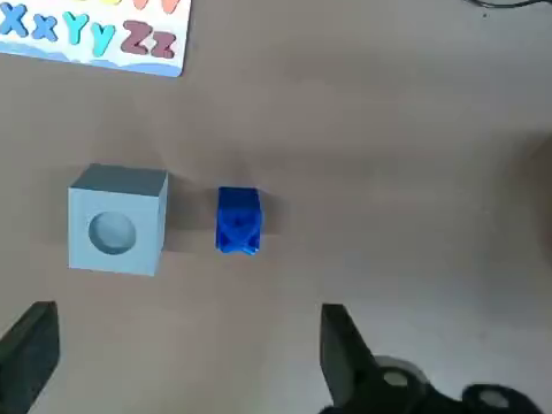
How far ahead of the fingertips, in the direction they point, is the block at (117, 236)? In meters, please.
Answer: 0.305 m or so.
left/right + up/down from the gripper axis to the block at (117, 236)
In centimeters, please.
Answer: It's 10.0 cm to the left and 6.3 cm down in the gripper's frame.
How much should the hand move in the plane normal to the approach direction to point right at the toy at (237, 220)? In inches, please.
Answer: To center the toy at (237, 220) on the tool axis, the gripper moves 1.0 in to the right and 1.7 in down.
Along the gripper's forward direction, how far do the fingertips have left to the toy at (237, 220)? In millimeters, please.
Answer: Close to 296 mm.
